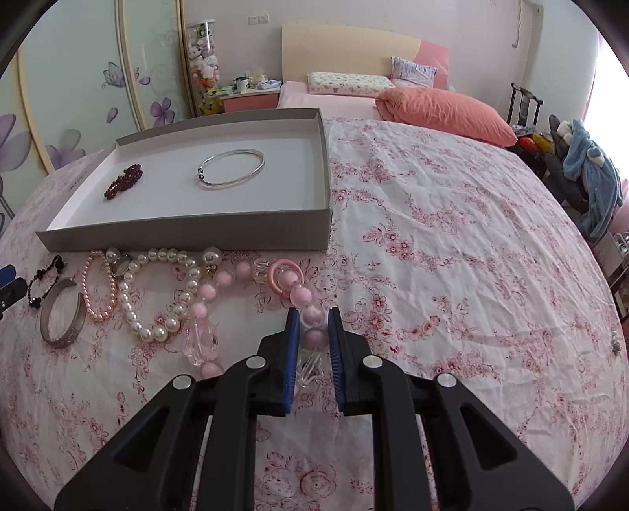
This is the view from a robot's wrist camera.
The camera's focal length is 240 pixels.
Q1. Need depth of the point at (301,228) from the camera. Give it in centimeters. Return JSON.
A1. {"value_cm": 14.2}

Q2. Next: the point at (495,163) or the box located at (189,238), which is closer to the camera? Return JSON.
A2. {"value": "box located at (189,238)"}

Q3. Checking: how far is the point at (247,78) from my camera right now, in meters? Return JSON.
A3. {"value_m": 1.584}

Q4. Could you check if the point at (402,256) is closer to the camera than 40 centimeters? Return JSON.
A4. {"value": true}

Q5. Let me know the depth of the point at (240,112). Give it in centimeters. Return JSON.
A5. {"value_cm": 26.2}

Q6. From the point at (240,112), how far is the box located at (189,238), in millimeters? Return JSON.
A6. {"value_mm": 209}

